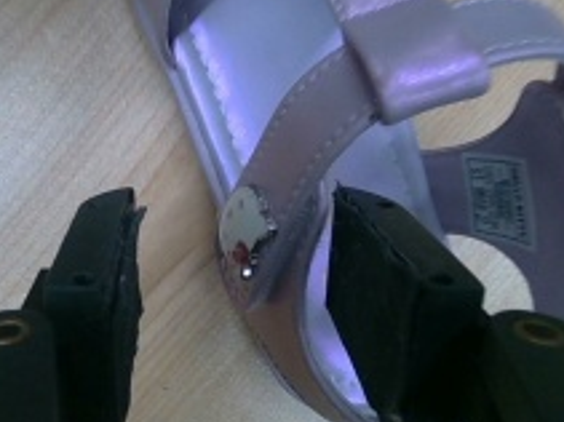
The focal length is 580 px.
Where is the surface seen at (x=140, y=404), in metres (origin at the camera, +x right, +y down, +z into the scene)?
(-0.038, 0.052, 0.150)

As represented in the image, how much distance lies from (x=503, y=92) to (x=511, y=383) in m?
0.117

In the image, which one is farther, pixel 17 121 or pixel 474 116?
pixel 474 116

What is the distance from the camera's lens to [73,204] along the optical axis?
0.143m

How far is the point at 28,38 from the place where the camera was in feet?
0.454

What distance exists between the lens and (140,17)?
0.472 ft

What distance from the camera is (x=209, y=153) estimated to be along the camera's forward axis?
135mm

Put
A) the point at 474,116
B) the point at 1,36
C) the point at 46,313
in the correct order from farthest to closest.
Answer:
the point at 474,116, the point at 1,36, the point at 46,313

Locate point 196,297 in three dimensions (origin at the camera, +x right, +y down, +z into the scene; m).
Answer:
(-0.023, 0.023, 0.152)

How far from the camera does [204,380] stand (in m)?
0.154

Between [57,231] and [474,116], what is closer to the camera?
[57,231]

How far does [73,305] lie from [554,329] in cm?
5.9

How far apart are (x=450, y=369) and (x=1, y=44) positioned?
125 millimetres

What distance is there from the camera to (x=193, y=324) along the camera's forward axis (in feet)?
0.500

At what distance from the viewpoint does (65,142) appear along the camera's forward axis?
0.142 metres

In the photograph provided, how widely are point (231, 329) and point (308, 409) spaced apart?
3.1 cm

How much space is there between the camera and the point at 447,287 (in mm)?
77
